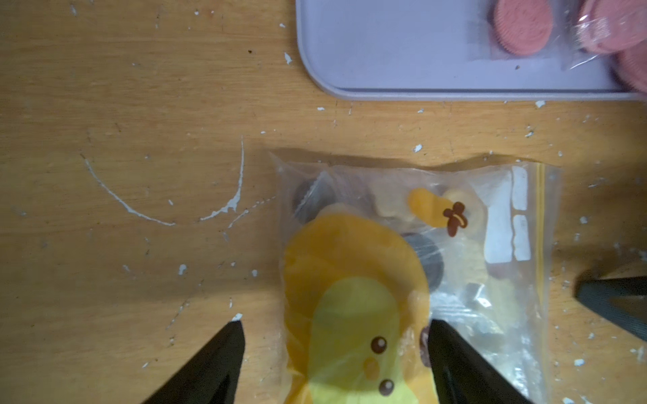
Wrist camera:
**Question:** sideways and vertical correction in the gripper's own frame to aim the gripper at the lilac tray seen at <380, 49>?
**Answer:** Right by 3.4cm and up by 10.7cm.

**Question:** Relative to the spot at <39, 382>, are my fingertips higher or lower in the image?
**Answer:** Higher.

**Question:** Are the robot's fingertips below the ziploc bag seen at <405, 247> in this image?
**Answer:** Yes.

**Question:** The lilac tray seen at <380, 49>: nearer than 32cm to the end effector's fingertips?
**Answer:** Yes.

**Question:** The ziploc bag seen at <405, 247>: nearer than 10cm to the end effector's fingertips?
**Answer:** Yes.

